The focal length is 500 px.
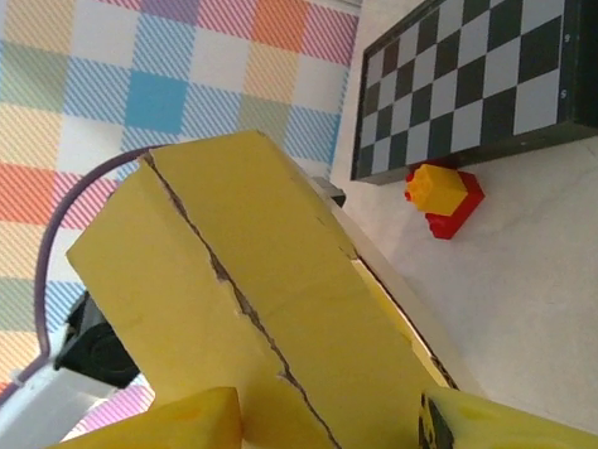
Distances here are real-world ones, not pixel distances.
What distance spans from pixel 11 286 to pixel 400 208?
61.1cm

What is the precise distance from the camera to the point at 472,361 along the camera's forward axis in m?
0.441

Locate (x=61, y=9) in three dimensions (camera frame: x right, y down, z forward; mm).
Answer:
(-349, -316, 739)

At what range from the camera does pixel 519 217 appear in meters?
0.409

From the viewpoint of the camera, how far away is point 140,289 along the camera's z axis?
0.111 m

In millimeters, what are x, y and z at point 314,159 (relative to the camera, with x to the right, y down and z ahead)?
(29, -116, 887)

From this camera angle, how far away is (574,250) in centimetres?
35.2

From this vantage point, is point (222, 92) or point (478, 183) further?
point (222, 92)

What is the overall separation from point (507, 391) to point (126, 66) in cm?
69.4

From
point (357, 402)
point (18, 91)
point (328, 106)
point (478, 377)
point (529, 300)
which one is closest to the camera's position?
point (357, 402)

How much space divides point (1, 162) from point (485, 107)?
69.0 centimetres

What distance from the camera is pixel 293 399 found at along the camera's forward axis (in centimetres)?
8.7

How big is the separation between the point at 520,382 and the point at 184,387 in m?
0.355

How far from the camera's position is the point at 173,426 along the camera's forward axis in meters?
0.076

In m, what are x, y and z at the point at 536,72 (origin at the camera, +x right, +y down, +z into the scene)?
(0.174, -0.111, 0.354)

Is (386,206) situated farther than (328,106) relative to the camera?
No

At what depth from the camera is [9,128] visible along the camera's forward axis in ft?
2.453

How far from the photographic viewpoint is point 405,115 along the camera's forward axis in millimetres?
533

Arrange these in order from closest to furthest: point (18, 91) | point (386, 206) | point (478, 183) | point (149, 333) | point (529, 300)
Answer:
1. point (149, 333)
2. point (529, 300)
3. point (478, 183)
4. point (386, 206)
5. point (18, 91)

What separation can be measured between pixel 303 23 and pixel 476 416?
850 millimetres

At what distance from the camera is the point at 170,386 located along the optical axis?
0.361ft

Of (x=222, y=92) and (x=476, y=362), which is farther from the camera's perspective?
(x=222, y=92)

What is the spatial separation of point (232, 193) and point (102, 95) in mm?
755
